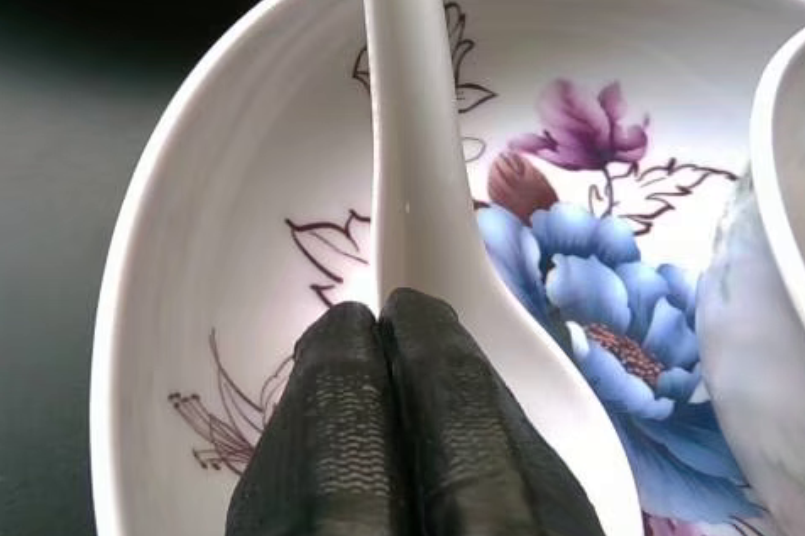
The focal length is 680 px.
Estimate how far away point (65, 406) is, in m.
0.122
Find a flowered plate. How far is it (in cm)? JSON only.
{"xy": [611, 53], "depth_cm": 16.2}
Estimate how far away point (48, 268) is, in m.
0.133
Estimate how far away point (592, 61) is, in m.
0.162
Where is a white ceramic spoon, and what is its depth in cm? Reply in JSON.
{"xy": [430, 251], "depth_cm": 12.8}
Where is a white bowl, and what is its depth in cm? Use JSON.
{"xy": [780, 284], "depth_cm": 9.5}
